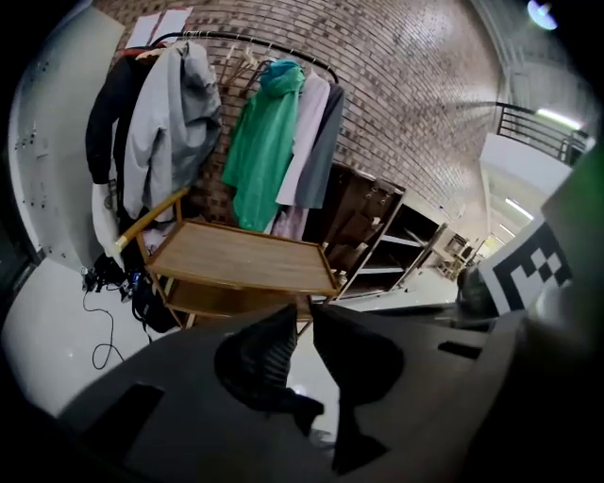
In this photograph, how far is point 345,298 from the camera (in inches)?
47.23

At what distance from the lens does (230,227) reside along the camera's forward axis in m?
0.602

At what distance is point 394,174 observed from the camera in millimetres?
1166

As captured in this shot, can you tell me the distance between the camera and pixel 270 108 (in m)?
0.436

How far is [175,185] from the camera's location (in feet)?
1.744

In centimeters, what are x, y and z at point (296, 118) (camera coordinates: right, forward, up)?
(-2.1, 44.5, 45.5)

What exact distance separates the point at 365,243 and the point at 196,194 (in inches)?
46.26

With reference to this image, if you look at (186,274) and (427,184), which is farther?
(427,184)

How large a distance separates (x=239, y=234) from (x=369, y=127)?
1183mm

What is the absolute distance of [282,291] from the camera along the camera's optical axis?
442mm

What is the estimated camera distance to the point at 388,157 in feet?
3.451

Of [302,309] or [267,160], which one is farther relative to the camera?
[302,309]

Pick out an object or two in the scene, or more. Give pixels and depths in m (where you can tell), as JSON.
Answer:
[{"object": "low two-level cart", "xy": [241, 258], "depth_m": 0.495}, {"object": "green garment", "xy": [264, 141], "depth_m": 0.456}, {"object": "grey coat", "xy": [171, 112]}]

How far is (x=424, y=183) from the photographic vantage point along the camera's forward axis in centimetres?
132.0

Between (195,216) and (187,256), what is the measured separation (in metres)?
0.621

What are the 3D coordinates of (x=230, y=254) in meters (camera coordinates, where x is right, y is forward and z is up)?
(-0.264, 0.490, -0.059)

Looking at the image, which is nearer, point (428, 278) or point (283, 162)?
point (283, 162)

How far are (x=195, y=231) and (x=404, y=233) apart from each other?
62.01 inches
